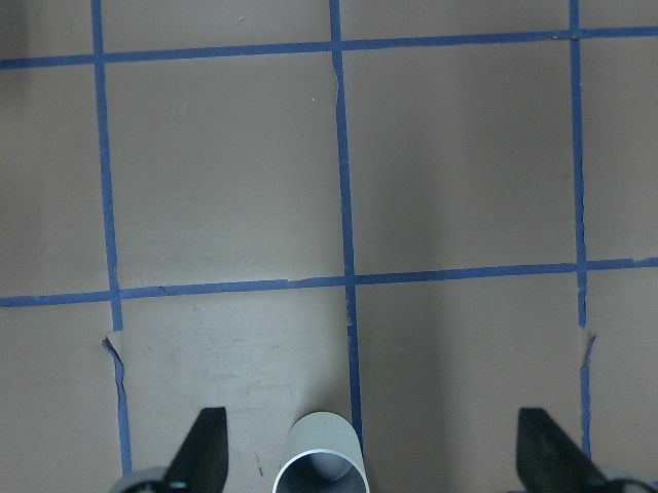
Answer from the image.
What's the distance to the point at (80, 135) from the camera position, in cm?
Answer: Looks like 47.7 cm.
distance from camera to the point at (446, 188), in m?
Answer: Roughly 0.485 m.
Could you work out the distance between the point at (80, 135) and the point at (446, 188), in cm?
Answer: It comes to 37.2 cm.
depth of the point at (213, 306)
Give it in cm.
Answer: About 48.6 cm from the camera.
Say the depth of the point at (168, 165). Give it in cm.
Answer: Its depth is about 48.0 cm.
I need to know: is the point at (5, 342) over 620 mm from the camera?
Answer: no
